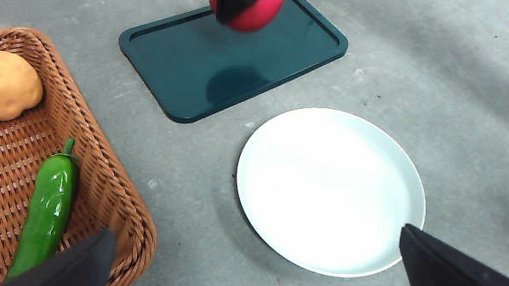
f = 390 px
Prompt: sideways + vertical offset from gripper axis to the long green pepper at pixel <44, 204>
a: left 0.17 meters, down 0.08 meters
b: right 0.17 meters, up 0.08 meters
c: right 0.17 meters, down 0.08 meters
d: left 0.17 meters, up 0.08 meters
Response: a: left 0.17 meters, down 0.08 meters

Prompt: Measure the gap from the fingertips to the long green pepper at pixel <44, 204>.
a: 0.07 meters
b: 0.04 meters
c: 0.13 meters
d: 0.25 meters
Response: d: 0.25 meters

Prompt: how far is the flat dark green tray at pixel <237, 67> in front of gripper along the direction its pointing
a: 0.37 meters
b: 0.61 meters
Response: a: 0.37 meters

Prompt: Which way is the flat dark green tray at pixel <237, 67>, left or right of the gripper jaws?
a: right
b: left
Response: b: left

